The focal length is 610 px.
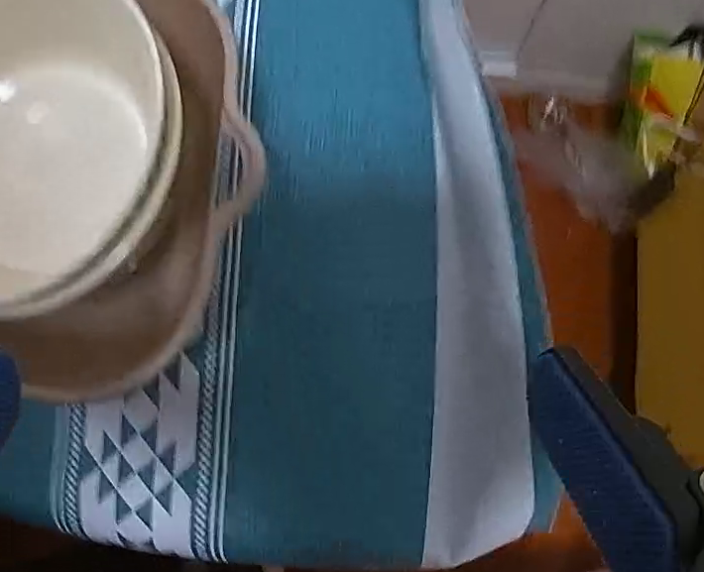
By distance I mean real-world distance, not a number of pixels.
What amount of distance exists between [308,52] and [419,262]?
0.304 ft

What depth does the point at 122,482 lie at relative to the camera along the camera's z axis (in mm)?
203

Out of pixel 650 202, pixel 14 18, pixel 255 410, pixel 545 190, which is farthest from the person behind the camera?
pixel 545 190

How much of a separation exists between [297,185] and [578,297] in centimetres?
85.0

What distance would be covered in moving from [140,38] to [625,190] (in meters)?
0.88

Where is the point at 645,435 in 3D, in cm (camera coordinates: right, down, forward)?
(4.4, 2.3, 8.2)

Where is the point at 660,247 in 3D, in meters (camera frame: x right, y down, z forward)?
(0.413, -0.035, 0.744)

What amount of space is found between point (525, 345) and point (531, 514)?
6.4cm

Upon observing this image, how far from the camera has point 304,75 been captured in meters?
0.23

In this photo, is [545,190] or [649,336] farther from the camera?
[545,190]

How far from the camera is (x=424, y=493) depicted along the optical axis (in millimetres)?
201

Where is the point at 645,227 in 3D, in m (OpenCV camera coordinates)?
(0.420, -0.067, 0.804)

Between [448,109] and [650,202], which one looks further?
[650,202]

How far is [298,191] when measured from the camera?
0.715 feet

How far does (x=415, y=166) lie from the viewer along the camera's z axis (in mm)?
218

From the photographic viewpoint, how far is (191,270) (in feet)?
0.55

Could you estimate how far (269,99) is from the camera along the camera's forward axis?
224mm

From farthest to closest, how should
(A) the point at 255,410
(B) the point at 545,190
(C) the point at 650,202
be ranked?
(B) the point at 545,190, (C) the point at 650,202, (A) the point at 255,410

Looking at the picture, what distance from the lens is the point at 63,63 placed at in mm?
178

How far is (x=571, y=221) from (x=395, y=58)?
2.729ft

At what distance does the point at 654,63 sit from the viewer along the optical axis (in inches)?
28.95

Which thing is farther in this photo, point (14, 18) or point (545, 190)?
point (545, 190)

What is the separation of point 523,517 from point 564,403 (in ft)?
0.38
